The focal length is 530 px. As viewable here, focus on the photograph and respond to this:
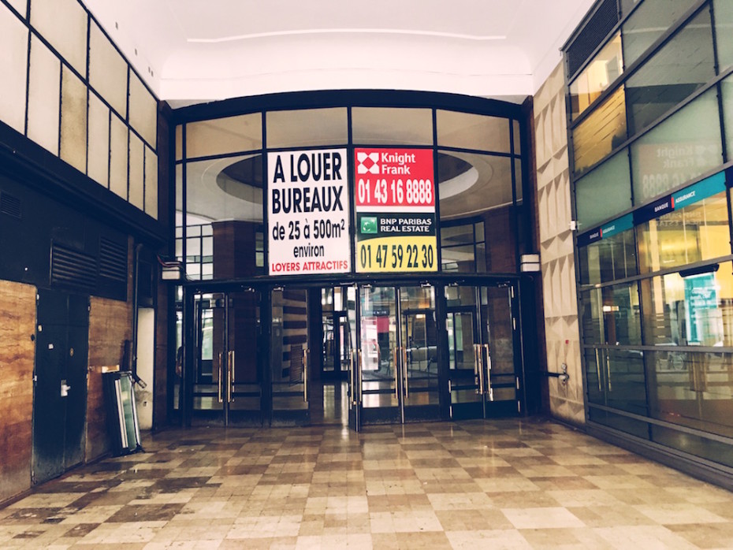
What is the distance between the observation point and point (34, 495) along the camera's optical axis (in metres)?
5.39

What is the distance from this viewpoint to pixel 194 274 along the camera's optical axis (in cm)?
944

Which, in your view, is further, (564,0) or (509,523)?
(564,0)

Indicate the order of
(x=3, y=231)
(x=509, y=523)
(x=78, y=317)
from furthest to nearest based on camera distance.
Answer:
(x=78, y=317) > (x=3, y=231) > (x=509, y=523)

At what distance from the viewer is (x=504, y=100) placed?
976cm

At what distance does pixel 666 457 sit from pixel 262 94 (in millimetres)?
8019

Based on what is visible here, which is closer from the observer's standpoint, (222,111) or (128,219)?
(128,219)

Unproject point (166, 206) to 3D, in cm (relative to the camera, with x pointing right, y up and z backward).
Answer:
(-357, 123, -940)

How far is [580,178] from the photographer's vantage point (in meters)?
7.90

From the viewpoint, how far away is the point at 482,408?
9.04 metres

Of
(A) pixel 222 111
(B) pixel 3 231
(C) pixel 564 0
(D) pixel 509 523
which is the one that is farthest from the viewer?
(A) pixel 222 111

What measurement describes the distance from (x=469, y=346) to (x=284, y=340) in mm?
3178

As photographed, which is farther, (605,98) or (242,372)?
(242,372)

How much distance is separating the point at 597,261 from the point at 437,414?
11.7 feet

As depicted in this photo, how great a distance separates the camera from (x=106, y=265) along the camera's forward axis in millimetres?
7344

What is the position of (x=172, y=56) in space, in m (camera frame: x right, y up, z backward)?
(-3.38, 3.80, -9.15)

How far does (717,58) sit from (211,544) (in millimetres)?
6253

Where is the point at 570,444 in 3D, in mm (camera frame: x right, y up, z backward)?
(2741, -2275, -7086)

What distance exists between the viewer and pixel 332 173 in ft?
29.5

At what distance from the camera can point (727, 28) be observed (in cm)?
495

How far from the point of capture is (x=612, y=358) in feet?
23.4

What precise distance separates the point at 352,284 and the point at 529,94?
4.68m

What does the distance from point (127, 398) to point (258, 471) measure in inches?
95.2
